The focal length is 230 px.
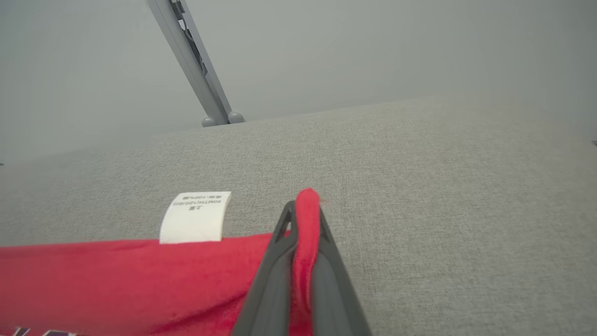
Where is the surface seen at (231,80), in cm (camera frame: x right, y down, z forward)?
(-16.3, -21.2, 56.4)

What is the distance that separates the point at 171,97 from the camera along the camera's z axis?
597 millimetres

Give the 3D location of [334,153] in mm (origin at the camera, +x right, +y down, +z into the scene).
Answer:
(38, -14, 238)

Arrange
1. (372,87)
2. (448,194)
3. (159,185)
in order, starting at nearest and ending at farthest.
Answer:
1. (448,194)
2. (159,185)
3. (372,87)

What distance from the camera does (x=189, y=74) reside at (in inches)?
21.81

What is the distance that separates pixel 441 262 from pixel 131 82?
719 millimetres

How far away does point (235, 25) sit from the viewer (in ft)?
1.56

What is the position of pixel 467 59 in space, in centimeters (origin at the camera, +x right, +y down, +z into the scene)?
(36.2, -22.9, 47.8)

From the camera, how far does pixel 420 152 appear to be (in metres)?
0.22

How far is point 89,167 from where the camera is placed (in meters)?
0.32

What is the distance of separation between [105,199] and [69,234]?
44 millimetres

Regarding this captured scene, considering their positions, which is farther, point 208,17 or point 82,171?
point 208,17

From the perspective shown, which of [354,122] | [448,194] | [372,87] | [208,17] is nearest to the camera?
[448,194]

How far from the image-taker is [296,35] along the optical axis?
0.48 meters

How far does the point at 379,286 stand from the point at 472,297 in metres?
0.05

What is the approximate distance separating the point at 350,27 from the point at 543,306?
49.4 centimetres

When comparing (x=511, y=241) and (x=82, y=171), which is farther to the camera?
(x=82, y=171)

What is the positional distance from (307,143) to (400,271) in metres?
0.16

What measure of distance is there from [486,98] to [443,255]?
0.778 feet

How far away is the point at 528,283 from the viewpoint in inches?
5.23

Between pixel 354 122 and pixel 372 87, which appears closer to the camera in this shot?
pixel 354 122

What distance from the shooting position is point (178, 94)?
59.2 centimetres

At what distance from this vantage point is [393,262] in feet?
0.50
